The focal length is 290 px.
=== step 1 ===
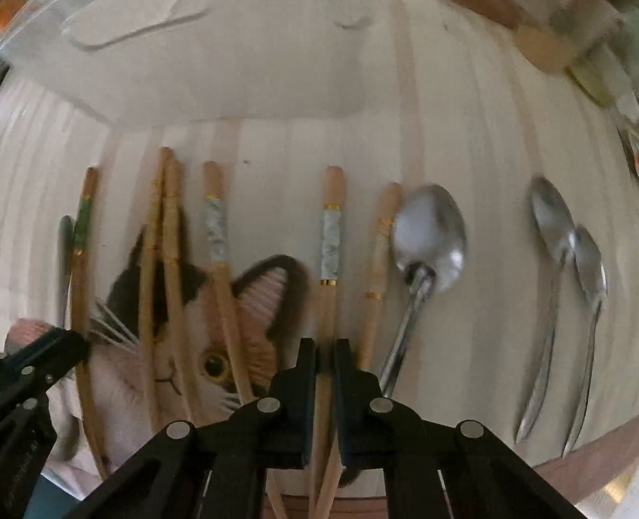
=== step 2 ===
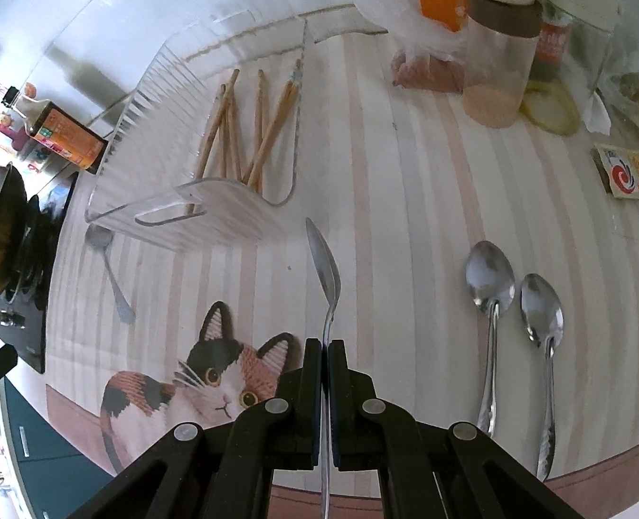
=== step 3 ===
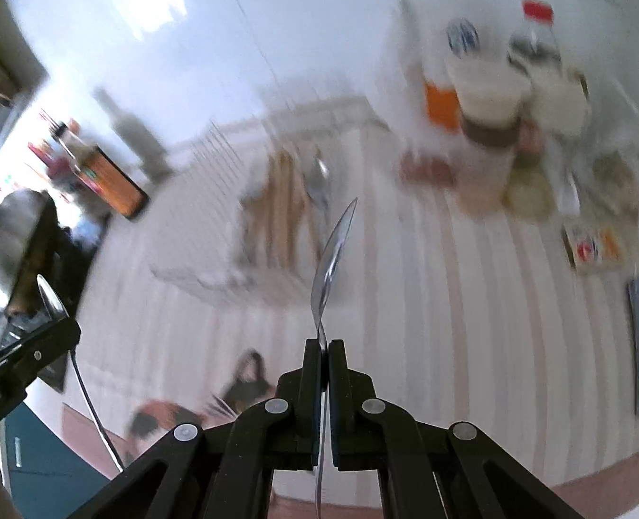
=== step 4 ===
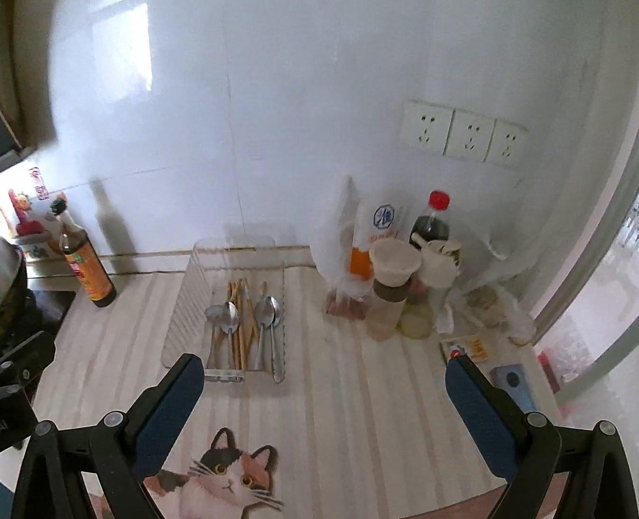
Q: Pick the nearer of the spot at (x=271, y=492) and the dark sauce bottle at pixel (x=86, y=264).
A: the spot at (x=271, y=492)
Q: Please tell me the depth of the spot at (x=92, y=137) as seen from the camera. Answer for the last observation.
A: 370 mm
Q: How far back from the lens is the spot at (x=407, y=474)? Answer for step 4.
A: 318 mm
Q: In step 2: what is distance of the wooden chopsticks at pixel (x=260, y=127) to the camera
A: 279 mm
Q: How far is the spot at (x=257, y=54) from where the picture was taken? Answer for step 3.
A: 320 mm
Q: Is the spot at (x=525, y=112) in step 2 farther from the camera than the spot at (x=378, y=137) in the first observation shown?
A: yes
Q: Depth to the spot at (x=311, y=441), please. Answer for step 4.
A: 356 mm
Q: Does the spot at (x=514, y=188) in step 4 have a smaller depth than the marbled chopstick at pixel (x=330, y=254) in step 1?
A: no
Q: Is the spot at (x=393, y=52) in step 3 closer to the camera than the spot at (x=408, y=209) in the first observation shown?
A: no
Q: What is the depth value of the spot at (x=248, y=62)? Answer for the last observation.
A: 342 mm
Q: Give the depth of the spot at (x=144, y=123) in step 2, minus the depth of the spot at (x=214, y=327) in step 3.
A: -98 mm
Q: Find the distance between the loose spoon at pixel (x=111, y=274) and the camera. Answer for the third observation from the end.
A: 300 mm
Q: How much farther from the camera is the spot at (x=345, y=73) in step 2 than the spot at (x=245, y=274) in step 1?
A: 157 mm
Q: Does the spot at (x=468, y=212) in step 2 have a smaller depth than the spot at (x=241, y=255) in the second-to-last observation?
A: yes
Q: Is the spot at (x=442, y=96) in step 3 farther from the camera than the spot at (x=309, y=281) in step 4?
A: no
